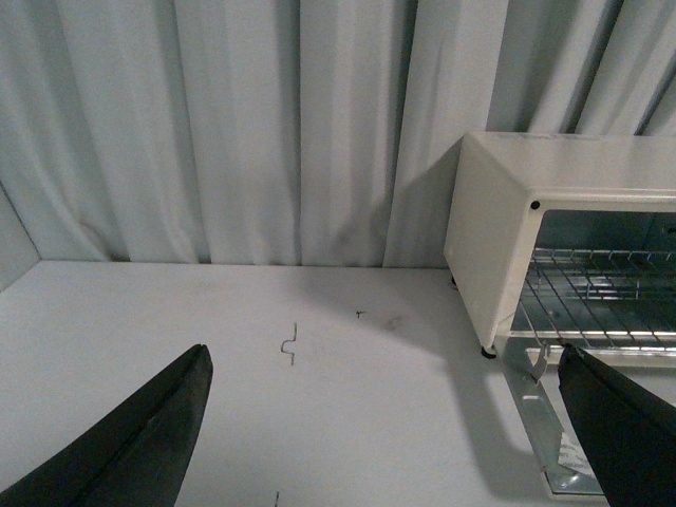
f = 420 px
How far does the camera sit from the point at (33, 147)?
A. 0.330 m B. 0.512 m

B. 0.512 m

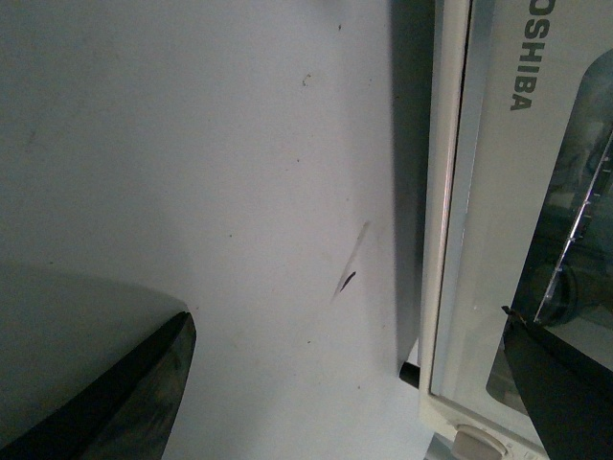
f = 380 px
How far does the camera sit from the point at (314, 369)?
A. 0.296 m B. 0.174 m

B. 0.174 m

